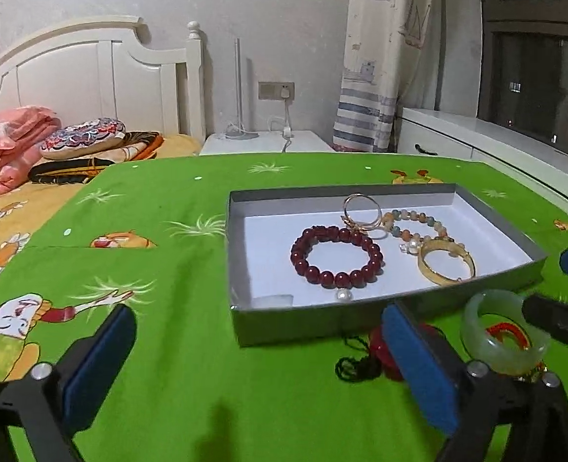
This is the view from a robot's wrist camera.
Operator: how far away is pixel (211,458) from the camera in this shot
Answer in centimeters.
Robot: 11.6 cm from the camera.
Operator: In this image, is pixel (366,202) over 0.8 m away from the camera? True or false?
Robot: false
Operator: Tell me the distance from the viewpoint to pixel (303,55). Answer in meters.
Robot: It's 1.283 m away.
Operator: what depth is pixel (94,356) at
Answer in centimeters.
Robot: It's roughly 7.4 cm from the lens.
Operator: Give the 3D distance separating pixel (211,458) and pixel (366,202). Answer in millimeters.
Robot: Looks like 293 mm.
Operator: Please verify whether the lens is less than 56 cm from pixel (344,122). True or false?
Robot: false
